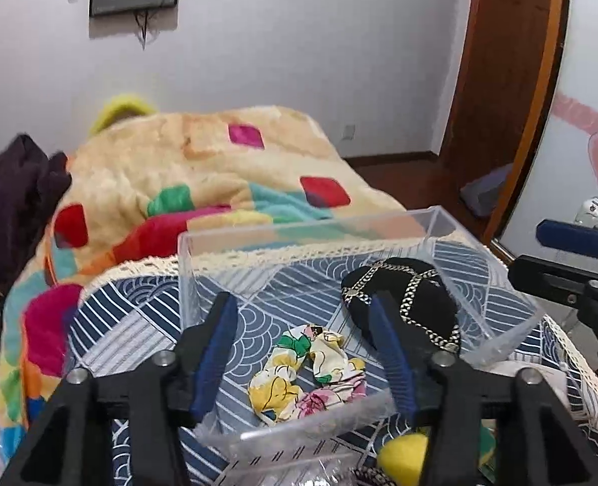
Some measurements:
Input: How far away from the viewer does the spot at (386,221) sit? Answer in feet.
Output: About 0.9ft
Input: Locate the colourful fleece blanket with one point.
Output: (204,178)
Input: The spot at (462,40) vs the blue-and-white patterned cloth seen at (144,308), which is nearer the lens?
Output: The blue-and-white patterned cloth seen at (144,308)
